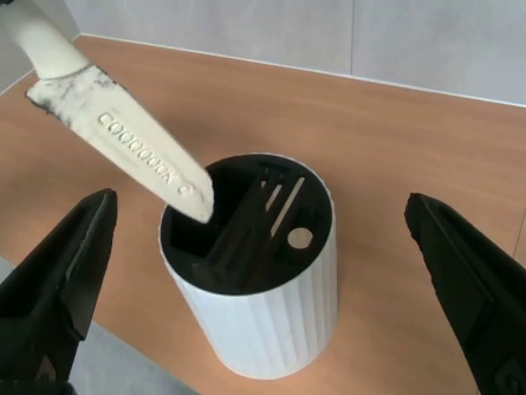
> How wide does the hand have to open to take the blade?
~3.7 cm
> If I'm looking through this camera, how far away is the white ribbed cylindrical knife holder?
~30.5 cm
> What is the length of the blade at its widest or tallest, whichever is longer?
~13.1 cm
